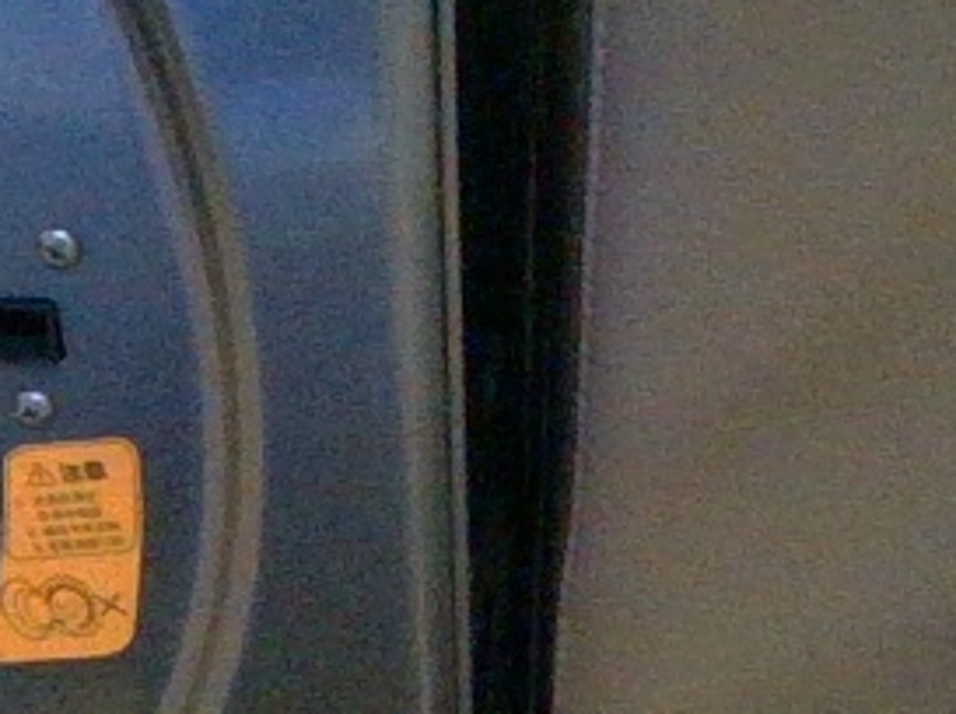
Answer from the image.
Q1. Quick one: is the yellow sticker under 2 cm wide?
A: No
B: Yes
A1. A

